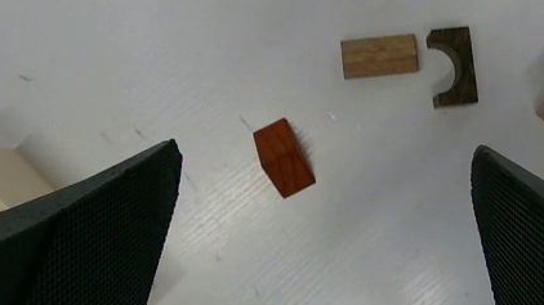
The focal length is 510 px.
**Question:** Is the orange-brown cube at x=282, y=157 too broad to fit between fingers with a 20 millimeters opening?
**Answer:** Yes

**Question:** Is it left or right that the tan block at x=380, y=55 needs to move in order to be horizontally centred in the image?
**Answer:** Left

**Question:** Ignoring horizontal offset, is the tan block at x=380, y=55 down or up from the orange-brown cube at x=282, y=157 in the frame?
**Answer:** Up

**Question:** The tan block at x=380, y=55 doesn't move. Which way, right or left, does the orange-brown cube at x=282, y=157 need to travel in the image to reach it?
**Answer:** Right

